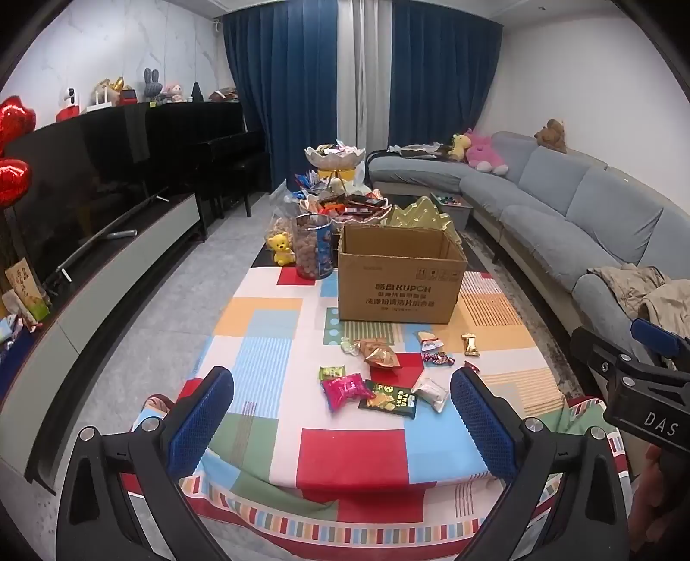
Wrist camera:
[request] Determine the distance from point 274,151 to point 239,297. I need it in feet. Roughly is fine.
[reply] 8
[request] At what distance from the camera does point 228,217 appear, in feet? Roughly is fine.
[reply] 7
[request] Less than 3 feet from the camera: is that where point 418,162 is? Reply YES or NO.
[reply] NO.
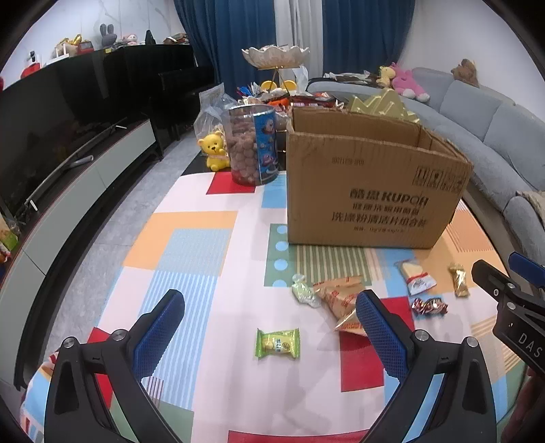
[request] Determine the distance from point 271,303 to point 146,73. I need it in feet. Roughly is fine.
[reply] 7
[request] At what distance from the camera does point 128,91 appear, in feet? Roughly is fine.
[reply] 4
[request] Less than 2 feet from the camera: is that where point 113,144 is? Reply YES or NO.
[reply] NO.
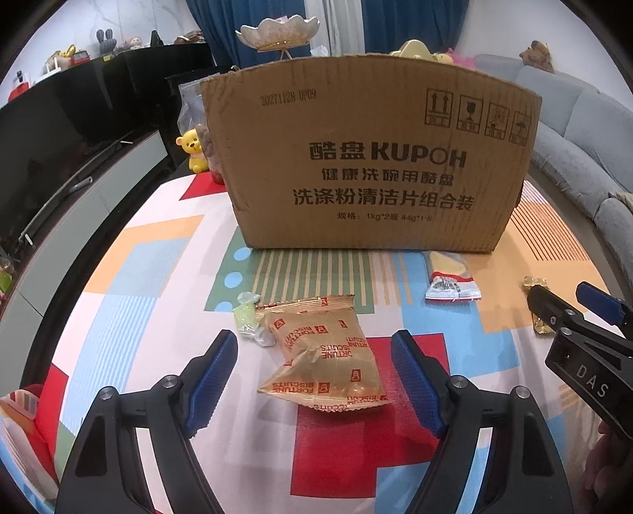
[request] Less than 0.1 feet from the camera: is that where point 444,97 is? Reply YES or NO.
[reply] NO.
